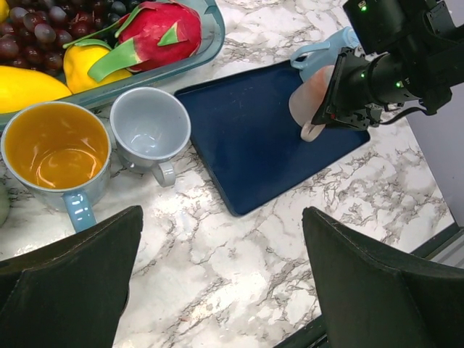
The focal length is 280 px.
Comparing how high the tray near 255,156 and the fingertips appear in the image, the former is higher.
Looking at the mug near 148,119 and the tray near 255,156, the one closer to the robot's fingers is the mug.
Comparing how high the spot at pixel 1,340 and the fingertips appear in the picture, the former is lower.
